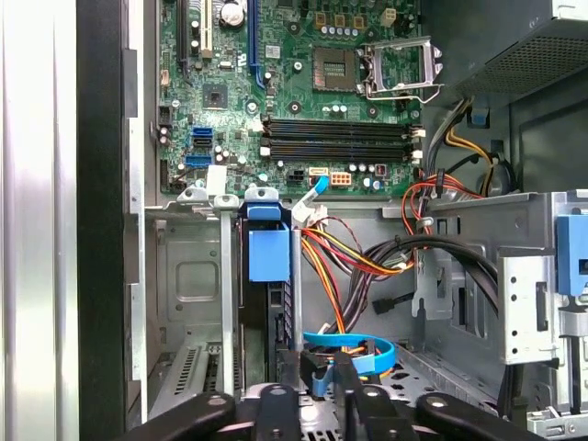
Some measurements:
By my estimate, point (290,213) is 198 millimeters from the camera.
Checking point (467,40) against point (513,205), the one with less depth is point (513,205).
Along the camera's viewing axis, point (231,367) is 186 millimeters out.
